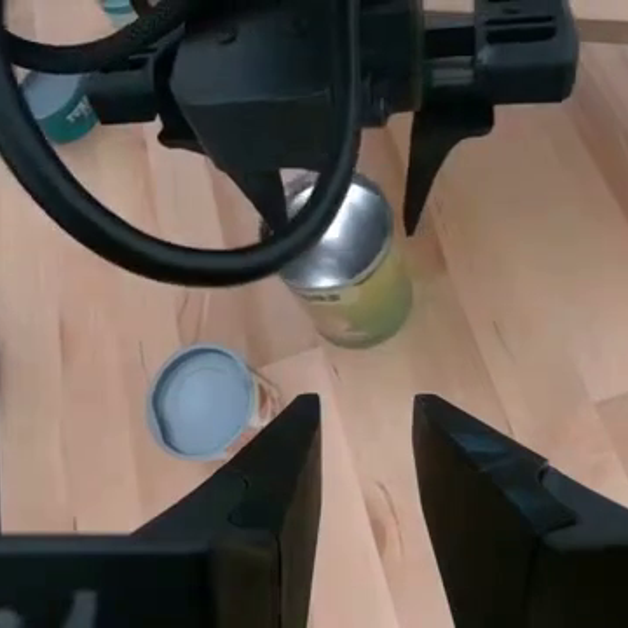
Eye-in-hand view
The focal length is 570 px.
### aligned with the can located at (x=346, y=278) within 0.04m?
yes

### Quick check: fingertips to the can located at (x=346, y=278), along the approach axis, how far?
158mm in the pointing direction.

